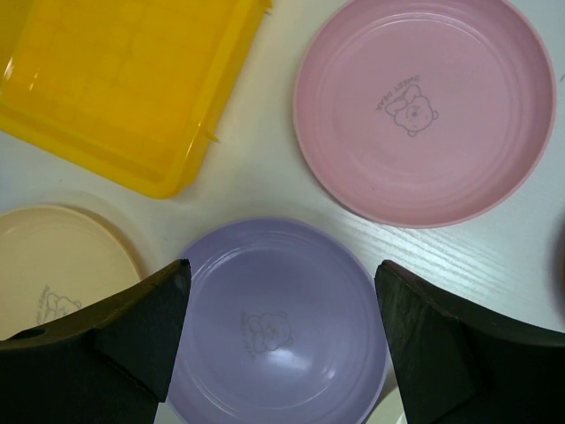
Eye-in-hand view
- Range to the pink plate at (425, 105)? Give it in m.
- 0.291 meters
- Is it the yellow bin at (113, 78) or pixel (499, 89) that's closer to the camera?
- pixel (499, 89)
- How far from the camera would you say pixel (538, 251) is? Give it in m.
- 0.279 meters
